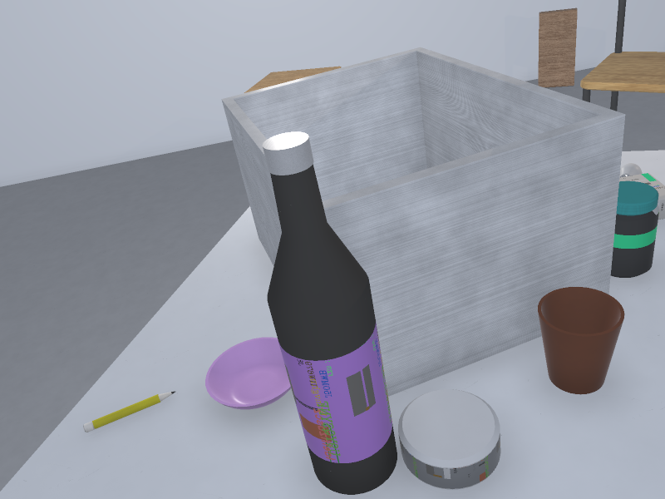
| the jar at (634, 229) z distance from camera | 63.6 centimetres |
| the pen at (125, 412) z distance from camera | 61.3 centimetres |
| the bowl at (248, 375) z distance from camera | 63.5 centimetres |
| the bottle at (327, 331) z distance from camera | 40.3 centimetres |
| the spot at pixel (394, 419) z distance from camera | 55.4 centimetres |
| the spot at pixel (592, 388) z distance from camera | 53.8 centimetres |
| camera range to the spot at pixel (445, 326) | 56.3 centimetres |
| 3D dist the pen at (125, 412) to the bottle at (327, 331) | 32.0 centimetres |
